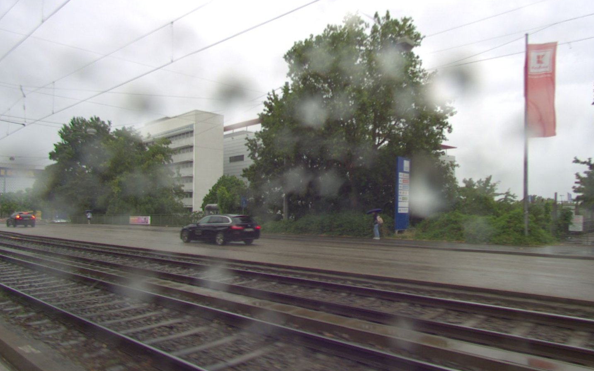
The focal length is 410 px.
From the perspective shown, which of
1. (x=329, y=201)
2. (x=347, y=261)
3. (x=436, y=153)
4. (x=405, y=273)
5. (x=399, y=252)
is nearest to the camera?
(x=405, y=273)

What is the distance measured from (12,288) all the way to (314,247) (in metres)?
13.1

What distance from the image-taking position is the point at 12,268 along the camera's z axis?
511 inches

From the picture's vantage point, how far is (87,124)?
66.0m

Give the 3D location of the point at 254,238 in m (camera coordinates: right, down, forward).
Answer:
(-1.84, 2.22, 17.96)

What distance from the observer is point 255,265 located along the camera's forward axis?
11351 millimetres

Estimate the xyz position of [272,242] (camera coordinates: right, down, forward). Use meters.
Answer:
(-1.02, 2.35, 17.48)

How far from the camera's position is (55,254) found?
17.9 m

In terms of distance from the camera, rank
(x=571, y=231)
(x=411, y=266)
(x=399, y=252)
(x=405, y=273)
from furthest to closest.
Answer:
(x=571, y=231) > (x=399, y=252) > (x=411, y=266) > (x=405, y=273)

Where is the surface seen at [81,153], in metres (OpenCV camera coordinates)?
(-32.13, -4.63, 63.40)

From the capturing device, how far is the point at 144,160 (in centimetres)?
5899

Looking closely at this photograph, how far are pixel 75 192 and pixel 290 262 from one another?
5717cm

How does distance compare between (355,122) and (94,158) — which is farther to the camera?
(94,158)

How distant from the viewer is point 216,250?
717 inches

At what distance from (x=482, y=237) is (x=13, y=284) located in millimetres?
18847

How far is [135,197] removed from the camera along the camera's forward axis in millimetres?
57900

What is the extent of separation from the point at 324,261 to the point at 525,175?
12.0 m

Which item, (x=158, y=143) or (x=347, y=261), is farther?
(x=158, y=143)

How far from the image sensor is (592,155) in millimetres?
21508

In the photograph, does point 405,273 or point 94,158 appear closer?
point 405,273

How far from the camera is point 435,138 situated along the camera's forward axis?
28.2 metres

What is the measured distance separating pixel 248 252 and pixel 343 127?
1012 cm

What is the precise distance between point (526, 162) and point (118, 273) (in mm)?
18125
